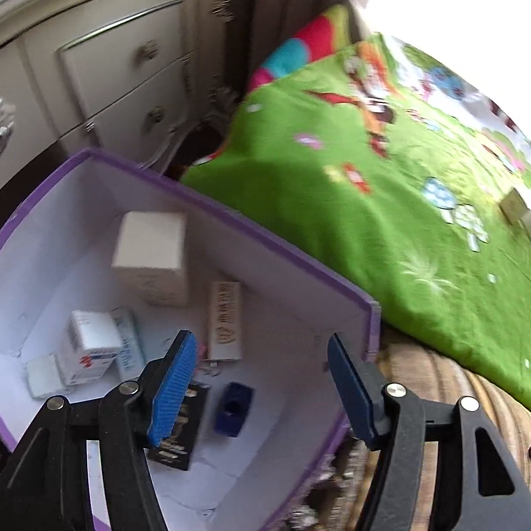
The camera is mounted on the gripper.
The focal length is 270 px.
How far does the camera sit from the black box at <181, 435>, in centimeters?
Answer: 18.6cm
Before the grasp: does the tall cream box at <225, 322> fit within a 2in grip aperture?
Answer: Yes
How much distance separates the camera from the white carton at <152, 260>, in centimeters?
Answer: 18.6cm
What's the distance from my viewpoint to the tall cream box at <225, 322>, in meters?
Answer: 0.254m
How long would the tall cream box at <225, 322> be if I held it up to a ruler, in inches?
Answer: 3.1in
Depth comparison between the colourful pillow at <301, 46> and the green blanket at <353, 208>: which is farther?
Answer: The colourful pillow
